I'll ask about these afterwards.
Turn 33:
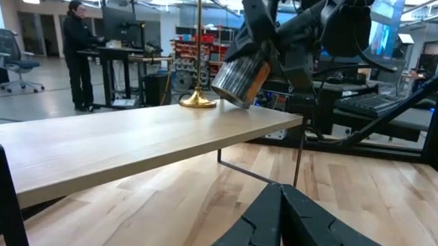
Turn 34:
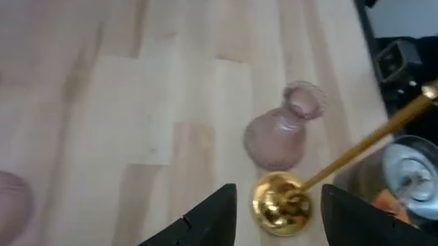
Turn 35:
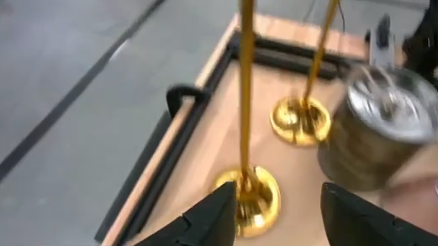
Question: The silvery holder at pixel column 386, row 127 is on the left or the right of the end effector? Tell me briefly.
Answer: Hmm, right.

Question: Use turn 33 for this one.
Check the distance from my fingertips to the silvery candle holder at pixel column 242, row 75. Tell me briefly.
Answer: Estimated at 348 mm.

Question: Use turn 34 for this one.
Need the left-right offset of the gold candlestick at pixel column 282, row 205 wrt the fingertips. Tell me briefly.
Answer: Estimate: 19 mm right.

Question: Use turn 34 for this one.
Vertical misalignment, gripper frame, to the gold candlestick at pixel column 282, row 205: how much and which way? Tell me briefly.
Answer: 103 mm down in the wrist view.

